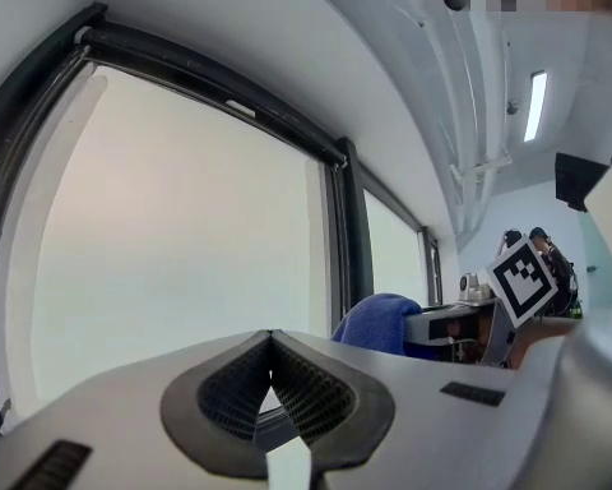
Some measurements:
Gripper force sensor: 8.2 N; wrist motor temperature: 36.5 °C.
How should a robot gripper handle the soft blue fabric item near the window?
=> It should pinch a fold of the fabric gently and lift it slowly so that it does not snag.
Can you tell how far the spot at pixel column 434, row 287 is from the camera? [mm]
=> 1962 millimetres
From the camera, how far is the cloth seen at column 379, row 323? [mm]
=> 180 millimetres
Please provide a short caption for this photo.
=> Gripper's view of a room beside bright windows
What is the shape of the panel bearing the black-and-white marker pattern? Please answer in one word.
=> Square
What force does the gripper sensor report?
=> 8.2 N
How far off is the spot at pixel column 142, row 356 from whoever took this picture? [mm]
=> 237 millimetres
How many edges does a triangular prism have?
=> Nine edges
